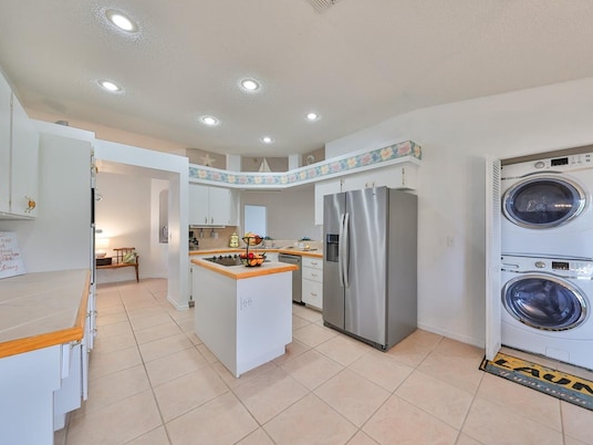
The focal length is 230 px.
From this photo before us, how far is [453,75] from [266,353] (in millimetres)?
3160

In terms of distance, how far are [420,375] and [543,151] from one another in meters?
2.25

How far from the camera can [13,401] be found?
79 cm

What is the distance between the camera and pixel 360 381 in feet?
6.07

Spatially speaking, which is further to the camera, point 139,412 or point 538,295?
point 538,295

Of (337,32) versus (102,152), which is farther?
(102,152)

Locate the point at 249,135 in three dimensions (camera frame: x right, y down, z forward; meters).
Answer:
(-0.73, -1.42, 3.85)

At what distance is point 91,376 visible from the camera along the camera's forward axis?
2.04 meters

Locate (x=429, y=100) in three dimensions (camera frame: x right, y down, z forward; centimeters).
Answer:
(157, -141, 258)

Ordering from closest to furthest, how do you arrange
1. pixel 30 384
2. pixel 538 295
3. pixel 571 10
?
pixel 30 384 < pixel 571 10 < pixel 538 295

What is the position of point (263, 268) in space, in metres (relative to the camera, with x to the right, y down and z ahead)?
(-0.28, 0.42, 2.11)

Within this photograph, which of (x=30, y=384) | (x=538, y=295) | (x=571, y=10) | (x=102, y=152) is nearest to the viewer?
(x=30, y=384)

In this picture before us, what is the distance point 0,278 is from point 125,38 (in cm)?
203

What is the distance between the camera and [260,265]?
7.29 ft

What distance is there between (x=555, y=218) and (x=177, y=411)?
11.5 ft

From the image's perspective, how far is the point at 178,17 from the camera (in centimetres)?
174

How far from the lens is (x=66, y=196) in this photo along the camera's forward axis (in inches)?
90.4

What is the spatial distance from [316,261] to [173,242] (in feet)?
7.68

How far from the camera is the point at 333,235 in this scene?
284 centimetres

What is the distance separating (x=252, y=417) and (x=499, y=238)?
264 centimetres

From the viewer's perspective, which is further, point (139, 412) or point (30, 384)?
point (139, 412)

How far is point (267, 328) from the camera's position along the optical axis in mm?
2134

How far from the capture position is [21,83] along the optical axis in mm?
2623
